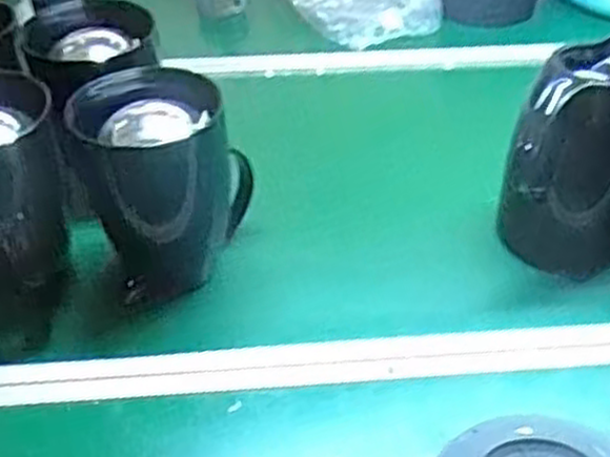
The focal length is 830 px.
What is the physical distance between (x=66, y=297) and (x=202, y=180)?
0.200 meters

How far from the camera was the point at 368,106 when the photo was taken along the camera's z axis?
108.1cm

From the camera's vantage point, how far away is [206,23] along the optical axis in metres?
1.263

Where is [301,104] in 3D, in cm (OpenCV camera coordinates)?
(-0.4, -15.8, 106.2)

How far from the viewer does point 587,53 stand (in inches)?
29.56

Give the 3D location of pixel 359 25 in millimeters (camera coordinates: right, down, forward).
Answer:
(79, -293, 1201)

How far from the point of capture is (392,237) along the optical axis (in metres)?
0.903

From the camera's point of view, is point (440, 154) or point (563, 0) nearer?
point (440, 154)

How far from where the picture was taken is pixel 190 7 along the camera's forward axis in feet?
4.176

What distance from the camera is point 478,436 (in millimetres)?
481

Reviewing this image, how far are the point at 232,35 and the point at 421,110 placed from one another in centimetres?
36.7

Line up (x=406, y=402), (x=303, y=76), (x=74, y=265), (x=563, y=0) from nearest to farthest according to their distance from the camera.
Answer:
(x=406, y=402) → (x=74, y=265) → (x=303, y=76) → (x=563, y=0)

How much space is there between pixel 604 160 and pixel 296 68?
0.503 m

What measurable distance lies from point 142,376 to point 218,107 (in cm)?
24.1

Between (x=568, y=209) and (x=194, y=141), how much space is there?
37.0cm

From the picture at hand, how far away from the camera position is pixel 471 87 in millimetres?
1089

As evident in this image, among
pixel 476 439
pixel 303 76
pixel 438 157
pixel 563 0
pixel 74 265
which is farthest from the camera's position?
pixel 563 0

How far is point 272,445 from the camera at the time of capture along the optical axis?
0.658 meters

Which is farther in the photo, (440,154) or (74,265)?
(440,154)

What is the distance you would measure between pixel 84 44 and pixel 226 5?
40.1 centimetres

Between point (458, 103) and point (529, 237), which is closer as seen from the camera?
point (529, 237)

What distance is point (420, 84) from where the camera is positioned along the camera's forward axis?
111.1 centimetres

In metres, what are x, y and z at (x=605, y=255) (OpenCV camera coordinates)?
(0.313, 0.028, 0.843)
